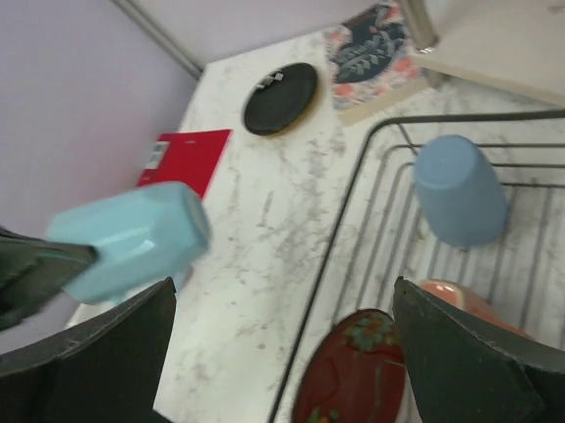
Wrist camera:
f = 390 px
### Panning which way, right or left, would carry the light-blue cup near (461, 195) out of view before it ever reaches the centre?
Left.

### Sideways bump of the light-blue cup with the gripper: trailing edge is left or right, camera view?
Left.

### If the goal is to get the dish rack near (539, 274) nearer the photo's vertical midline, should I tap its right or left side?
Right.

